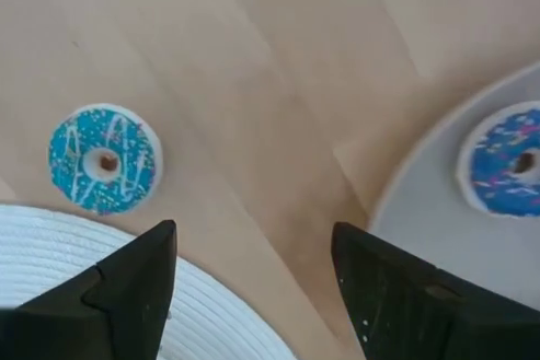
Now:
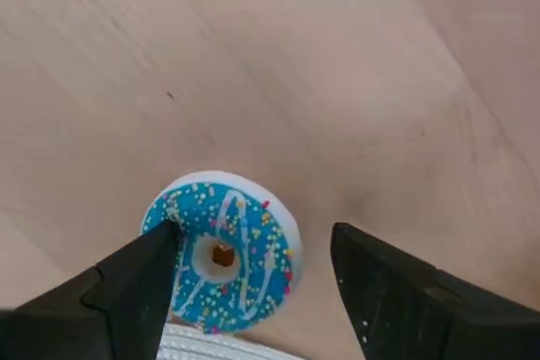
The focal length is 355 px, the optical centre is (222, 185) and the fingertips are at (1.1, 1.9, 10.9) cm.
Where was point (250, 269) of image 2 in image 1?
[127, 168]
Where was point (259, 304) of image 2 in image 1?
[133, 191]
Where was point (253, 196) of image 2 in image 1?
[131, 119]
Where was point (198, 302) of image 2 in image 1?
[92, 195]
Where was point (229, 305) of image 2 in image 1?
[114, 194]
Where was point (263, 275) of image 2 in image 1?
[136, 171]
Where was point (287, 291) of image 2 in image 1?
[152, 182]
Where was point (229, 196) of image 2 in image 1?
[116, 117]
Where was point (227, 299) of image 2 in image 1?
[112, 190]
